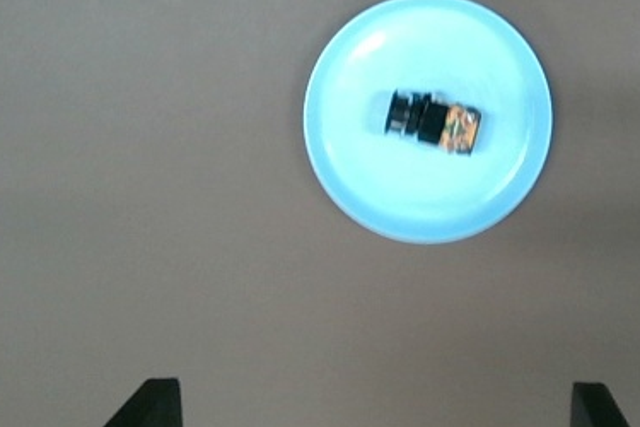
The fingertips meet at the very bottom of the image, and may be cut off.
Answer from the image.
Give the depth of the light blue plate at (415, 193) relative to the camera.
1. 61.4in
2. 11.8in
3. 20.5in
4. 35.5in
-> 3. 20.5in
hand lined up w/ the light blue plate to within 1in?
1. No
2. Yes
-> 2. Yes
